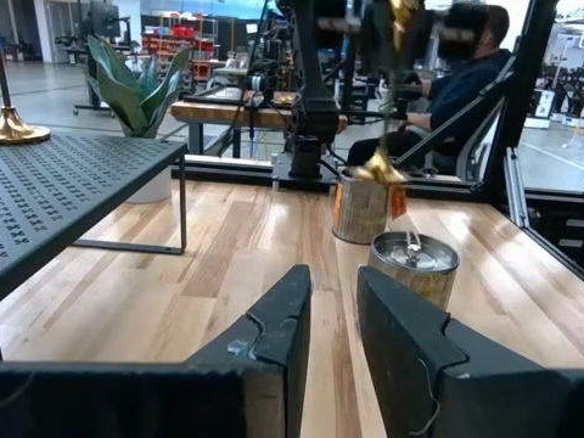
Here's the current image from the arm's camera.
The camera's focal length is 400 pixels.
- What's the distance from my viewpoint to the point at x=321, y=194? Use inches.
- 29.7 in
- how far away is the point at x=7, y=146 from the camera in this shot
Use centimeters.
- 41.3 cm
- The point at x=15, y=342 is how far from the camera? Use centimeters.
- 34.7 cm
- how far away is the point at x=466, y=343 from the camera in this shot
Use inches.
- 2.5 in
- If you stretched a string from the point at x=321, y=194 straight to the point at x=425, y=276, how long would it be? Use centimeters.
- 44.6 cm
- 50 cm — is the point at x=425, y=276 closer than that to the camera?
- yes
